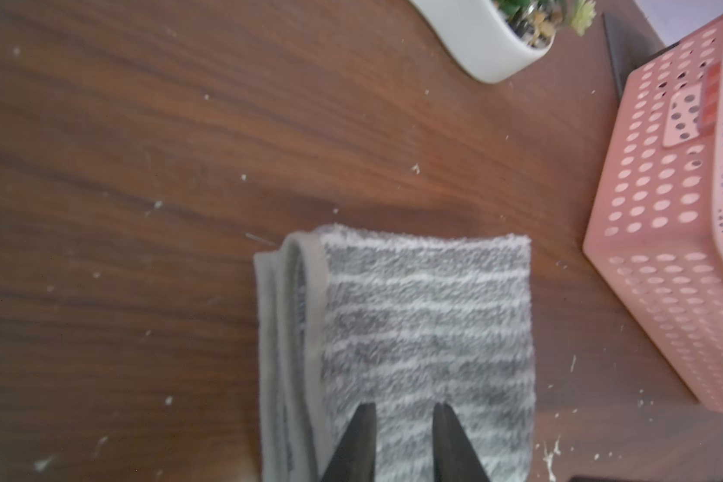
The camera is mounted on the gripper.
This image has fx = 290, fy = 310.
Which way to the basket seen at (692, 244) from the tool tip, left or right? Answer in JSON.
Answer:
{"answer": "right"}
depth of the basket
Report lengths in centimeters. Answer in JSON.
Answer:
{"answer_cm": 18.1}
